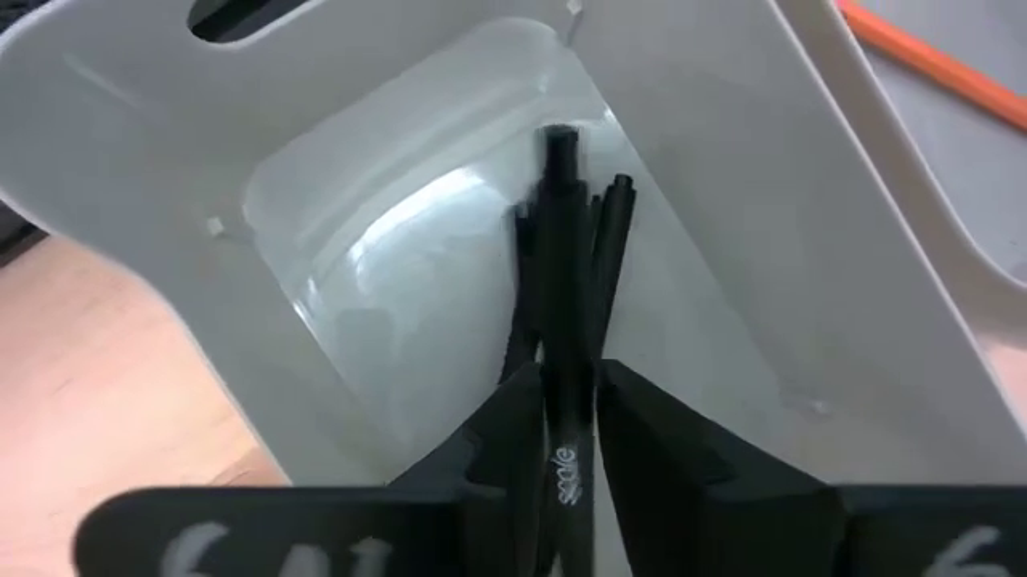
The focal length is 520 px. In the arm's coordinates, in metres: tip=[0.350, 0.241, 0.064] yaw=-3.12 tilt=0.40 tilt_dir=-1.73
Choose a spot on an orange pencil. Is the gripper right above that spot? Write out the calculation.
Orange pencil: pixel (875, 31)
Where the gripper would land: (566, 385)
Offset right in the image ≈ 0.115 m
Offset up in the image ≈ 0.112 m
Image right, in the arm's axes = (cos(yaw), sin(yaw)) = (cos(-3.12), sin(-3.12)) = (-1.000, -0.022)
Image up, in the arm's axes = (-sin(yaw), cos(yaw)) = (0.022, -1.000)
Move = offset right · image right + offset up · image up = 0.115 · (-1.000, -0.022) + 0.112 · (0.022, -1.000) = (-0.113, -0.115) m
Goal = tip + move = (0.350, 0.241) + (-0.113, -0.115) = (0.237, 0.126) m
Distance to move = √((-0.113)² + (-0.115)²) = 0.161 m
Lined up (within 0.02 m)? 0.161 ≥ 0.02, so no
